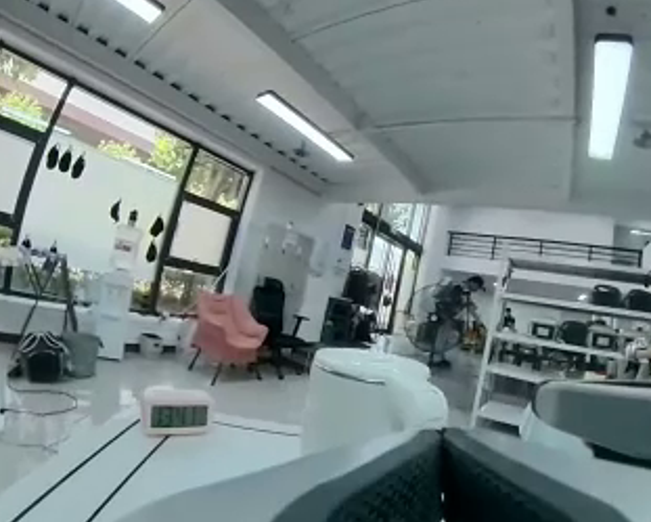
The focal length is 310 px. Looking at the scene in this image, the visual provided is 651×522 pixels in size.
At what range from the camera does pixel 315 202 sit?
5.330 m

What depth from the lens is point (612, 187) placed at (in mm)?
2491

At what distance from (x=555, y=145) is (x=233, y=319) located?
3.785 metres

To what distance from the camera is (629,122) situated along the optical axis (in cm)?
161.3

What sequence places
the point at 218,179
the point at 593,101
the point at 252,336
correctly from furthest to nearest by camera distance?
the point at 218,179
the point at 252,336
the point at 593,101

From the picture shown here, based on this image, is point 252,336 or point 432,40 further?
point 252,336

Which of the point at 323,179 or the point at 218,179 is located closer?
the point at 218,179

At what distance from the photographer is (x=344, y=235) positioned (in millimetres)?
5879

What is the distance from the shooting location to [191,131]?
12.508ft

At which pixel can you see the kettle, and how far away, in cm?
(369, 393), 28.5 cm

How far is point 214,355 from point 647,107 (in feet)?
14.510

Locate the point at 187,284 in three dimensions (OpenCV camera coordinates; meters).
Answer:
(-1.798, 0.278, 4.236)

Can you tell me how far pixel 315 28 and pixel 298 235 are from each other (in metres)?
2.835

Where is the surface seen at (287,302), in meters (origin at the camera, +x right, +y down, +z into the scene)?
(-0.529, 0.572, 4.515)

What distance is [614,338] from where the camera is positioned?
212.5 cm

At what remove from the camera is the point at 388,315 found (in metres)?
5.868

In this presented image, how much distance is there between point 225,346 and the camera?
3.208 m

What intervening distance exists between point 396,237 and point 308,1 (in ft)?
13.653
